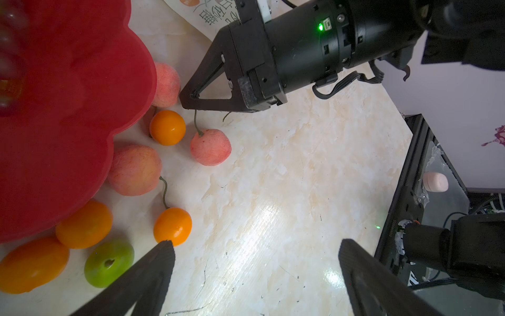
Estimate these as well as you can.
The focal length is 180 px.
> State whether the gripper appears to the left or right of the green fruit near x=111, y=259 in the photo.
right
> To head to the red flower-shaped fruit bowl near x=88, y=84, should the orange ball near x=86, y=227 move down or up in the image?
up
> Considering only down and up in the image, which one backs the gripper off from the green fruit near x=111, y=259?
up
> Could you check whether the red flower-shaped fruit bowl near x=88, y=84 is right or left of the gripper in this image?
left
